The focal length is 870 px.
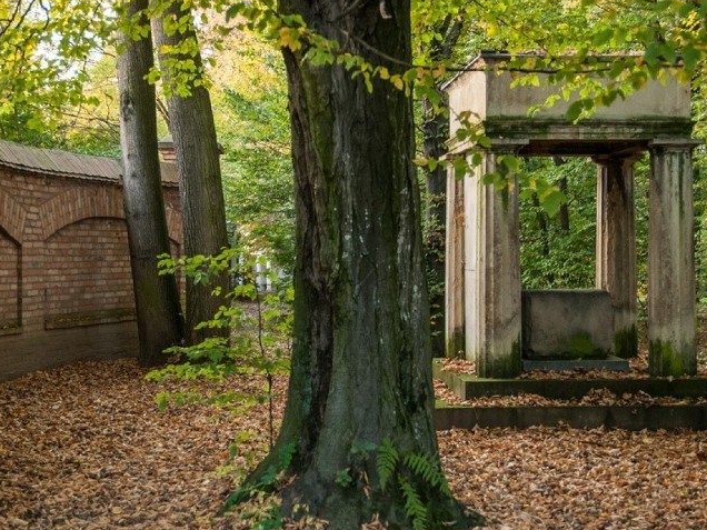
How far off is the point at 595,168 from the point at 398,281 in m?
11.9

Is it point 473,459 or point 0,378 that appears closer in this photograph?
point 473,459

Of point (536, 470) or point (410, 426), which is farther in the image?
point (536, 470)

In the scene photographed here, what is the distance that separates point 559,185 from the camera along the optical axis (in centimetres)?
1723

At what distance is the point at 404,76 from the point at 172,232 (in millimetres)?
10410

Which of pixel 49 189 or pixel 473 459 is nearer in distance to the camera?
pixel 473 459

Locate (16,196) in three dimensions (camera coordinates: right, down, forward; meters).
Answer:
(-4.34, -0.89, 11.11)

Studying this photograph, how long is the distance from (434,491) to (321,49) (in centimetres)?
265

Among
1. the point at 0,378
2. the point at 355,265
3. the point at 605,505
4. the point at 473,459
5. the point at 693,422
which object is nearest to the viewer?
the point at 355,265

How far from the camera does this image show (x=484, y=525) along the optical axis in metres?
5.28

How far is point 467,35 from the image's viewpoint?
15.8 meters

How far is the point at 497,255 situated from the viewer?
8828 mm

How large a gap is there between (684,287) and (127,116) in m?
7.54

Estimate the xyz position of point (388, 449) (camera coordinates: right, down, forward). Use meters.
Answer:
(0.20, 1.06, 4.97)

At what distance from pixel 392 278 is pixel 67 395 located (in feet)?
21.5

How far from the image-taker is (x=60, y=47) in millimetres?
8236

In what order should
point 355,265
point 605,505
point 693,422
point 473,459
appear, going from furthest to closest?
1. point 693,422
2. point 473,459
3. point 605,505
4. point 355,265

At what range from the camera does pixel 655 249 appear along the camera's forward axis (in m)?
9.23

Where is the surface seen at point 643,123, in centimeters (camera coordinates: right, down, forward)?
(298, -145, 900)

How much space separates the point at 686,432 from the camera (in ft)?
27.7

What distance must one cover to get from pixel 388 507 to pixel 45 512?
92.1 inches

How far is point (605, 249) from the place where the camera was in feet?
34.5

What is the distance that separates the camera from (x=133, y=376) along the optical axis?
38.9 ft
